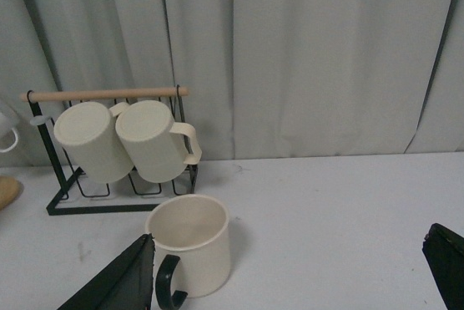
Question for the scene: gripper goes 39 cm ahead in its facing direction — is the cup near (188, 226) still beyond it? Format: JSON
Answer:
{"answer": false}
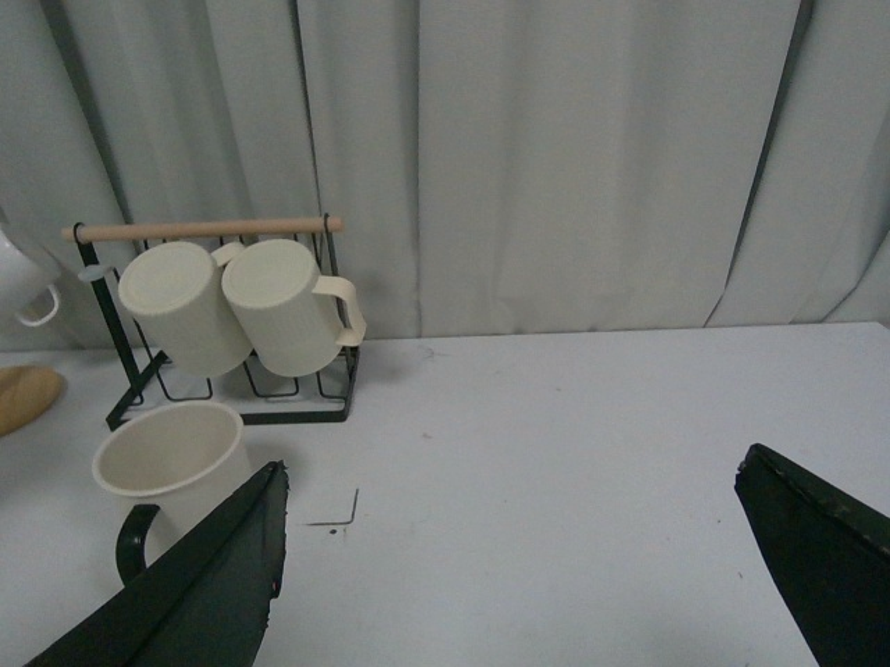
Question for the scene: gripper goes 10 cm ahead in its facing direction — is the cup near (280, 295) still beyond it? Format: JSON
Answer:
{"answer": true}
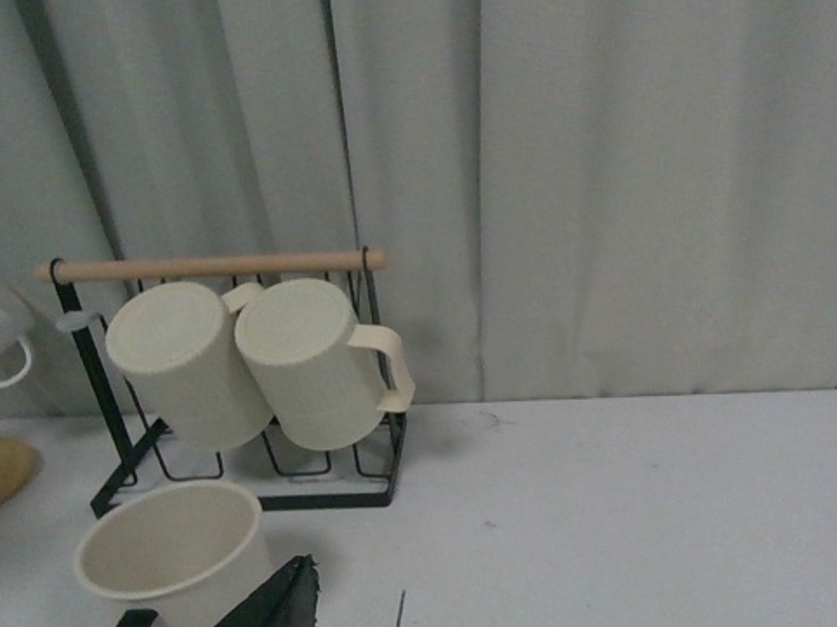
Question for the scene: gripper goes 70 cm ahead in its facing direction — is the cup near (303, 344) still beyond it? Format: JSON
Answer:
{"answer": false}
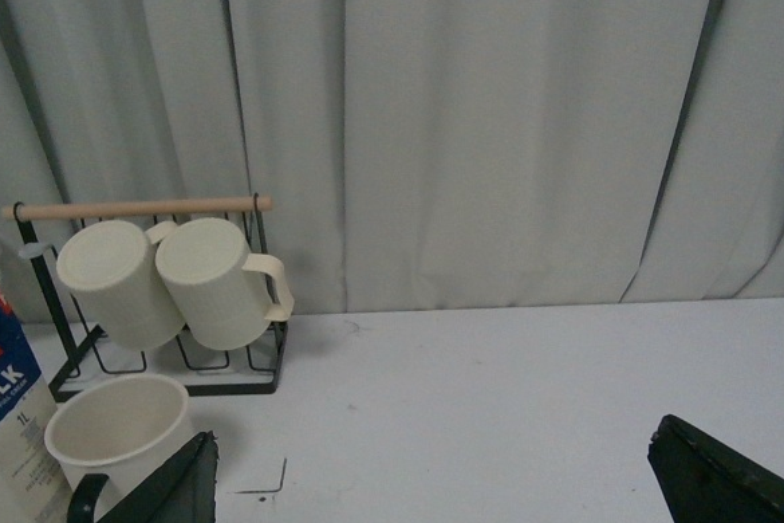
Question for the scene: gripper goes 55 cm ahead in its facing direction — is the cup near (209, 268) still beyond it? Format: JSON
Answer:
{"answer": false}
